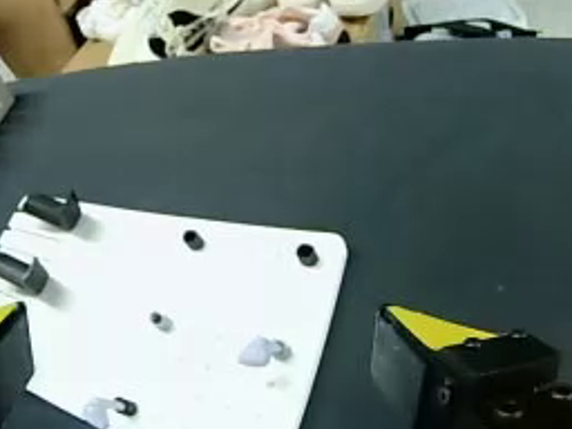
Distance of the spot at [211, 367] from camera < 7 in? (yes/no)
No
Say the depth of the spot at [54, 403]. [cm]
27.7 cm
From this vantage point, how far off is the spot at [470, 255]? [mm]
271 mm
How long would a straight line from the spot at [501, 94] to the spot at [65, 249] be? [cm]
35.9 cm
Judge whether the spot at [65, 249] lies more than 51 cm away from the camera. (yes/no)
No
